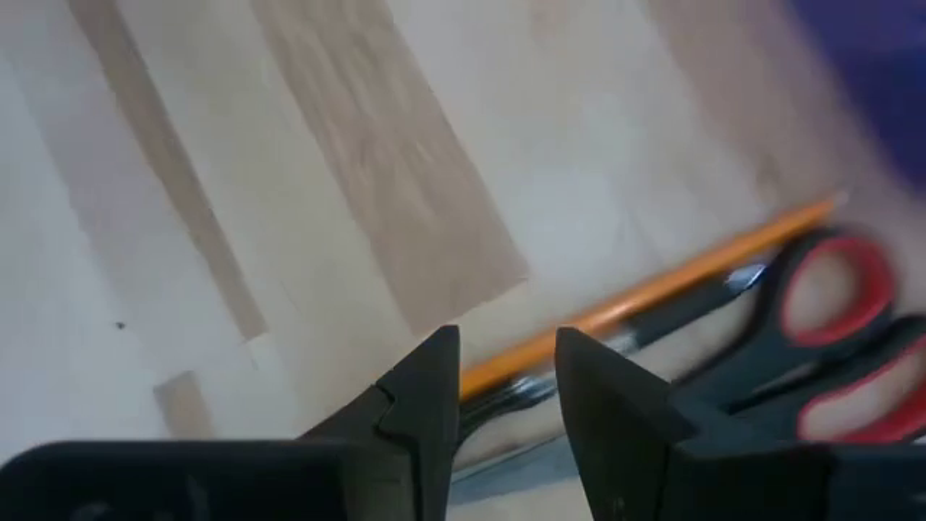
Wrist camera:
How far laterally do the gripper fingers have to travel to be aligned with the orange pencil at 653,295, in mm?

right by 53

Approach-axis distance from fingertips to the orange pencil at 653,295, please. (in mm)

51

